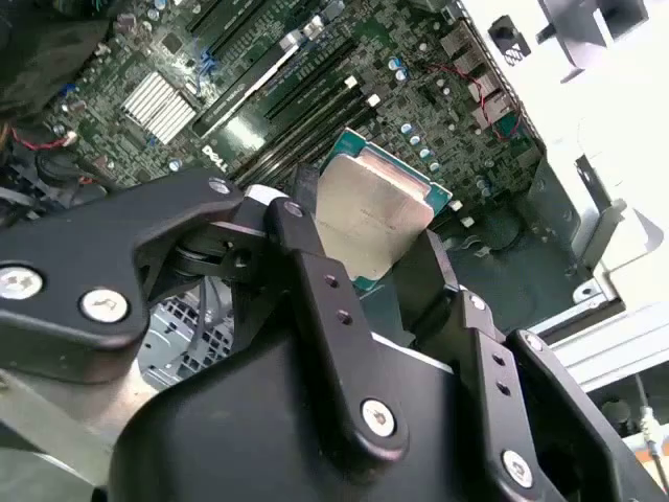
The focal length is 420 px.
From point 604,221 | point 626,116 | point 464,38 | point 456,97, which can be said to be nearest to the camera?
point 604,221

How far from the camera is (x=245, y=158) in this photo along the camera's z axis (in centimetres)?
35.5

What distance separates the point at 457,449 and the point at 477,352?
2.5 cm

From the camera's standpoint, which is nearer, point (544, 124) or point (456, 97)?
point (544, 124)

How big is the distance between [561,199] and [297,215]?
0.212 m

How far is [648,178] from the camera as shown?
1.216 ft

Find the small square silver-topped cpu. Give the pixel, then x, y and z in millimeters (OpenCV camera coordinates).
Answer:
[371, 214], at (14, -12, 146)

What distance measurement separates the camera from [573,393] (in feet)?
0.319

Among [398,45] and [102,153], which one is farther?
[102,153]

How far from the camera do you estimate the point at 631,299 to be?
0.754 ft

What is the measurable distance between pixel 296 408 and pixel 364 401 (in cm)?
1.1

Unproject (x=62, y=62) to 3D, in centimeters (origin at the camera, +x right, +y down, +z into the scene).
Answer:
(-17.7, -12.2, 26.8)

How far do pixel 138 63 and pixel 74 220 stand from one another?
30.1 cm

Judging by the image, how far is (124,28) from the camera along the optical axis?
303 mm

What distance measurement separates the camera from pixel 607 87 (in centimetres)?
33.2

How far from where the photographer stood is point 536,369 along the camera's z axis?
10.4 cm

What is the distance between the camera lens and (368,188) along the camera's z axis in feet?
0.460

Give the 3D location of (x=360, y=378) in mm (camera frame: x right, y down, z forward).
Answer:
(4, 21, 67)
